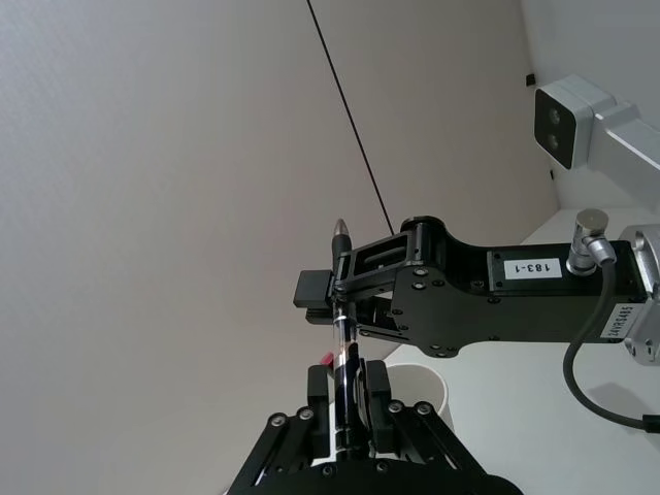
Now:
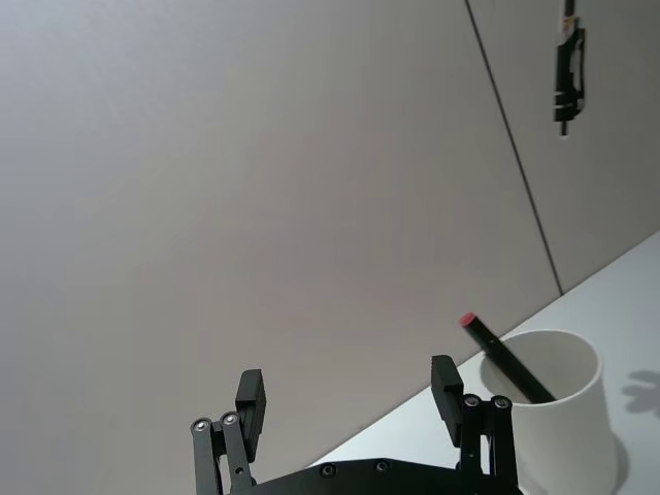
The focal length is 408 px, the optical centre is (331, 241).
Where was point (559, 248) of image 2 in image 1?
hidden
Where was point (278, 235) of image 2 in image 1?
[128, 279]
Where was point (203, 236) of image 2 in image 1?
[29, 284]
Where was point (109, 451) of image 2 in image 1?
out of view
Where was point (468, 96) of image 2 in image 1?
[331, 136]
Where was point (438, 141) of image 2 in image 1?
[303, 179]
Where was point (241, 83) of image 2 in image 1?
[81, 110]
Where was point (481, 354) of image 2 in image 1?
hidden
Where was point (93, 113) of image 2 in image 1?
out of view
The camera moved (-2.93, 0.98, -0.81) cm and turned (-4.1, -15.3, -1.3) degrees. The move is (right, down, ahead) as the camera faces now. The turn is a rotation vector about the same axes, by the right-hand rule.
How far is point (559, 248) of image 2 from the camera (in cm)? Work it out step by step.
In image 1: hidden, so can't triangulate
Depth by eye ~ 54.8 cm
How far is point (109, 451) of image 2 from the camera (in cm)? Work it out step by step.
In image 1: out of view, so can't triangulate
Depth by eye ~ 39.7 cm
